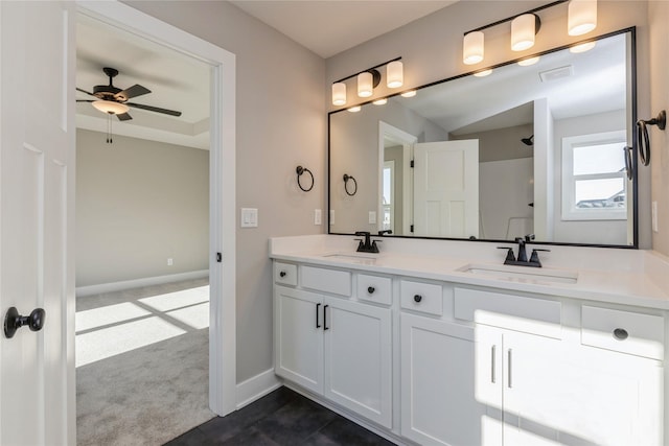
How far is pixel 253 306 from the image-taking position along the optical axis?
2.02 m

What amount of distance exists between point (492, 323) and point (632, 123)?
1.07 meters

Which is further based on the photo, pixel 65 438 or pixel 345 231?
pixel 345 231

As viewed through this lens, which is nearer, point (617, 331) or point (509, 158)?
point (617, 331)

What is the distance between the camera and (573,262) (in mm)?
1507

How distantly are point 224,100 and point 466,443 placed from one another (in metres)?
2.10

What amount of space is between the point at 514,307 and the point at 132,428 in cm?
202

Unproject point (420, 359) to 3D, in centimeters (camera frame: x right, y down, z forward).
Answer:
(40, 64, 145)

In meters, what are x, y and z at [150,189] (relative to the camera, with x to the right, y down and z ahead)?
(-2.99, -0.54, 5.05)

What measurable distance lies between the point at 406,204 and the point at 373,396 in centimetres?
118

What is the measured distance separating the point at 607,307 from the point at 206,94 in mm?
3893

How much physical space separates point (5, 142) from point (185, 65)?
258cm

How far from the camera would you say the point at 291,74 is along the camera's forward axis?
2.24 m

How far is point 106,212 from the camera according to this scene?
15.0ft

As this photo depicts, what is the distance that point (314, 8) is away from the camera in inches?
74.9

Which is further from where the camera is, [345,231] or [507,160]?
[345,231]

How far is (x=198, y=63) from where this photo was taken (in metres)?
1.76

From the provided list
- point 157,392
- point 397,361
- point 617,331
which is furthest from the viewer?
point 157,392

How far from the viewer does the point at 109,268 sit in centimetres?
462

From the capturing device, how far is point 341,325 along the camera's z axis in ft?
5.72

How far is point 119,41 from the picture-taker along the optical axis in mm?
2387

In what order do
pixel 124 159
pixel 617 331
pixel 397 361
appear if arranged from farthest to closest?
pixel 124 159, pixel 397 361, pixel 617 331

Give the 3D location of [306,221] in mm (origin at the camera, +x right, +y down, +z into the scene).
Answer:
(-211, -8, 2367)
